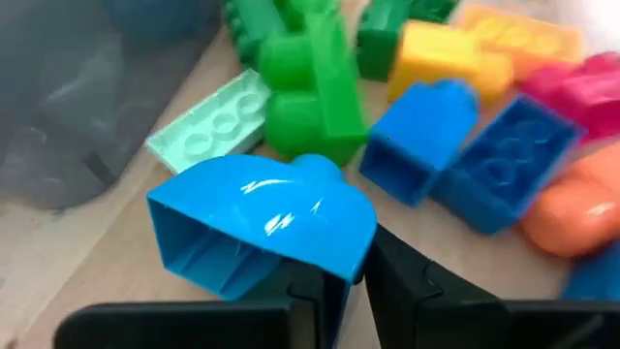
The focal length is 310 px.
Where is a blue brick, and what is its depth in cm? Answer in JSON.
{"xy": [418, 134], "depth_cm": 11.7}
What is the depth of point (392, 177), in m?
0.14
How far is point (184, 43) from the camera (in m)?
0.17
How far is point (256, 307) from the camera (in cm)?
3.5
